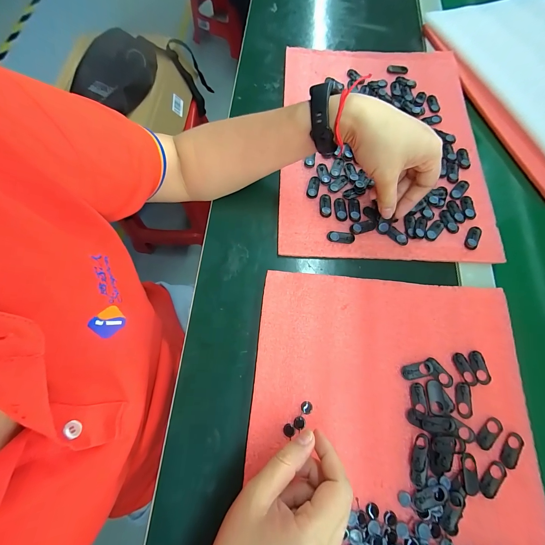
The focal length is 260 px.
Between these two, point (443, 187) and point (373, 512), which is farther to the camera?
point (443, 187)

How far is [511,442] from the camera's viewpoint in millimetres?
246

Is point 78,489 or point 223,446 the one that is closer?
point 78,489

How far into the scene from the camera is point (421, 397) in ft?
0.843

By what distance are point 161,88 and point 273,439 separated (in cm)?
83.2

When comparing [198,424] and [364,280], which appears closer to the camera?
[198,424]

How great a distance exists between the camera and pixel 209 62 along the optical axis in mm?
1545

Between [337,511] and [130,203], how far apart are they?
29.4 cm

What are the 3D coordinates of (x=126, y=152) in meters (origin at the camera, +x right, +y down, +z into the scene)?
(-0.127, -0.104, 0.230)

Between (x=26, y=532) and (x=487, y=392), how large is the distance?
37.2 centimetres

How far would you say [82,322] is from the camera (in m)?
0.195

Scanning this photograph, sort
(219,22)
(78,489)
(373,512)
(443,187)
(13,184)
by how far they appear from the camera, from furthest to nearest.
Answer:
(219,22), (443,187), (373,512), (78,489), (13,184)

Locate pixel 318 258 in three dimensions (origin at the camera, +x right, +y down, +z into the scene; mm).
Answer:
(55, -17, 316)

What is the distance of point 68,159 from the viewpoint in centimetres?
18.7

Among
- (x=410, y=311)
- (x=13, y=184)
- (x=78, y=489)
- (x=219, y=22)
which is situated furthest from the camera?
(x=219, y=22)

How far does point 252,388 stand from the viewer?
0.847ft

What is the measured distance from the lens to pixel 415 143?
0.780ft

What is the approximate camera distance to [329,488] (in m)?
0.182

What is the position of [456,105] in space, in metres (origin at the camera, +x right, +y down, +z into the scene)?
(0.275, -0.250, 0.396)

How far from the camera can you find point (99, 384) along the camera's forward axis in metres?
0.206

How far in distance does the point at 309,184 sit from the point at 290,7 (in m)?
0.385

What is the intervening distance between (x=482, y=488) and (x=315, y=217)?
30.4 cm

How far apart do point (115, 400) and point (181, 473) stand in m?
0.094
